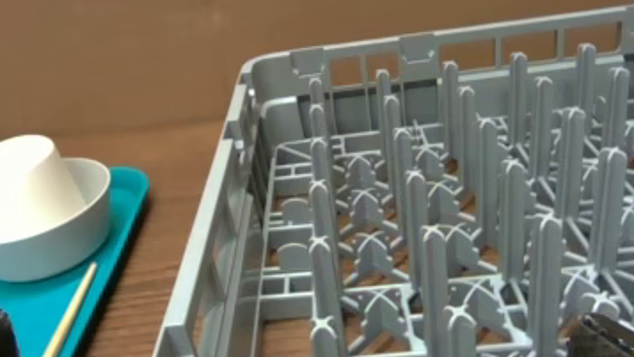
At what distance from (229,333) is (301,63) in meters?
0.282

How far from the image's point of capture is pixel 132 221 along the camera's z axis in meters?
0.452

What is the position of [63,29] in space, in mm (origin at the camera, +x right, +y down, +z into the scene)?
(-275, -161, 599)

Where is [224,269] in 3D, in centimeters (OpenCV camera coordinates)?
(-4.5, 4.3, 28.0)

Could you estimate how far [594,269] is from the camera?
1.123 ft

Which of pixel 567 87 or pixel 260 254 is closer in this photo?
pixel 260 254

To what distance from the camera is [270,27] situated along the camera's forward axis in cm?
58.9

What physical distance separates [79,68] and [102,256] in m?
0.289

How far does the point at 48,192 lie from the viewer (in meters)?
0.413

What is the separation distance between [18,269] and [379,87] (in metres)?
0.306

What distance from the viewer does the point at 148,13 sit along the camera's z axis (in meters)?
0.586

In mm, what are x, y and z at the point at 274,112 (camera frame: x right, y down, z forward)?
(-37, -57, 493)

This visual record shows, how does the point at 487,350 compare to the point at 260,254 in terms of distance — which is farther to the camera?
the point at 260,254

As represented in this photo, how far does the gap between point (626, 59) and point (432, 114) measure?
6.43 inches

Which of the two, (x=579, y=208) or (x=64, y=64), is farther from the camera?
(x=64, y=64)

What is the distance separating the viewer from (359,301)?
0.337m

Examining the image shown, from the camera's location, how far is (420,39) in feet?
1.574

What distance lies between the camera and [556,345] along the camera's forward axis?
288 millimetres

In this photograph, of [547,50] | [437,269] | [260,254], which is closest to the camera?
[437,269]

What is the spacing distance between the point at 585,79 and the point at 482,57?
0.104 m

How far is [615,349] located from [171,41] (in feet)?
1.894

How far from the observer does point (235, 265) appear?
0.298 meters

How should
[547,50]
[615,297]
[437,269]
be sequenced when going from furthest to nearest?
[547,50] > [615,297] > [437,269]
